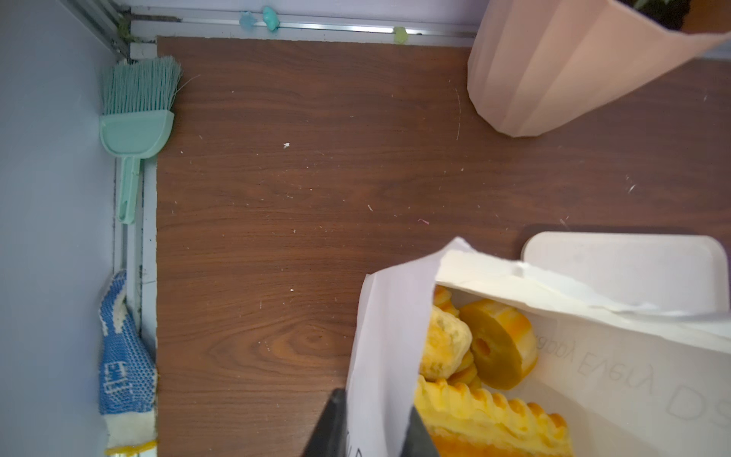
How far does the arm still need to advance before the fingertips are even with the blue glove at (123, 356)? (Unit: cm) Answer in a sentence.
The remaining forward travel before the fingers are even with the blue glove at (123, 356) is 15.3 centimetres.
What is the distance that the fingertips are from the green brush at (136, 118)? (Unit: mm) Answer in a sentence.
Distance from the claw tips to the green brush at (136, 118) is estimated at 430 millimetres.
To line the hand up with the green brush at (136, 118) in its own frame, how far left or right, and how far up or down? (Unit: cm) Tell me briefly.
Shift 29.7 centimetres to the left and 7.3 centimetres up.
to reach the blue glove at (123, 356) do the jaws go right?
No.
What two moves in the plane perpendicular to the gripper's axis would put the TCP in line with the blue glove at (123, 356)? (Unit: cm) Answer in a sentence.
The gripper should go 29.1 centimetres to the left and 16.5 centimetres down.
